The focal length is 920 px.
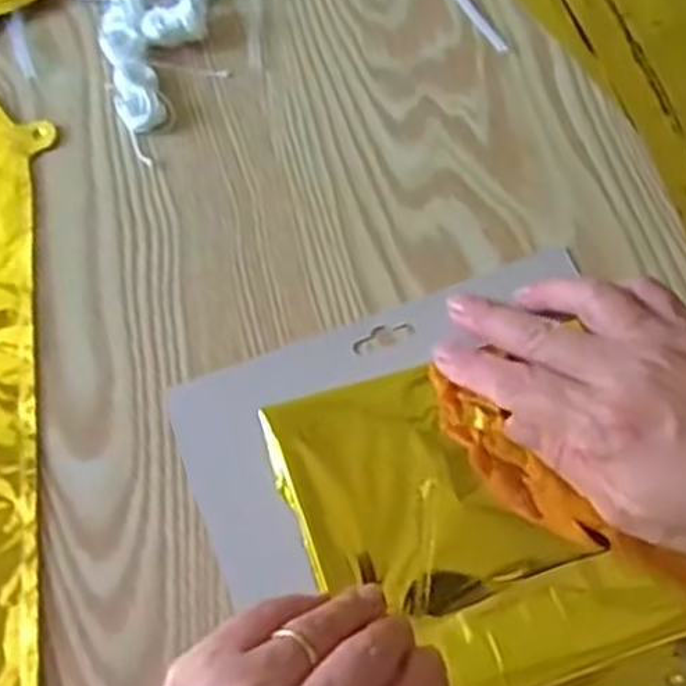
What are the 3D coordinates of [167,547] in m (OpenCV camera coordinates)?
(-0.068, 0.079, 0.364)

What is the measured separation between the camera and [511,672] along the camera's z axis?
1.110ft

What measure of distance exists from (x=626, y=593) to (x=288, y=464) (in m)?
0.14

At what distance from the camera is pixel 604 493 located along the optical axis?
34.7 cm

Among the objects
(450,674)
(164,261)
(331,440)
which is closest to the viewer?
(450,674)

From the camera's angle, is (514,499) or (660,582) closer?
(660,582)

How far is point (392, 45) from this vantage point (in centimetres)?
47.2

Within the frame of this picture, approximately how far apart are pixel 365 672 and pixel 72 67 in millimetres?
329

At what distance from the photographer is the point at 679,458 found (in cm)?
32.6

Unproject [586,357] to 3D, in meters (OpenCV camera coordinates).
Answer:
(0.093, 0.005, 0.348)

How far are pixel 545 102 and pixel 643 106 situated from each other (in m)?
0.05

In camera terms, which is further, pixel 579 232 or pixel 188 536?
pixel 579 232

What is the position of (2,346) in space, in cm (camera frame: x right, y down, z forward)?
(-14.5, 0.1, 39.5)

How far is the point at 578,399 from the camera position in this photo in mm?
342

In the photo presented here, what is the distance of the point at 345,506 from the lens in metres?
0.36

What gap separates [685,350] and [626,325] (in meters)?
0.02

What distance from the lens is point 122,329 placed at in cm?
39.9

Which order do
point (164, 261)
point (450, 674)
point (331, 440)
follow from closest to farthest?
point (450, 674), point (331, 440), point (164, 261)

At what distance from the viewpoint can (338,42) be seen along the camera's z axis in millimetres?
472

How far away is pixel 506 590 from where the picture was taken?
35.3 cm

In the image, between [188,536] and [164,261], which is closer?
[188,536]

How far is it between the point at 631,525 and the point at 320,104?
0.813 feet

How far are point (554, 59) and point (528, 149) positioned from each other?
0.06m
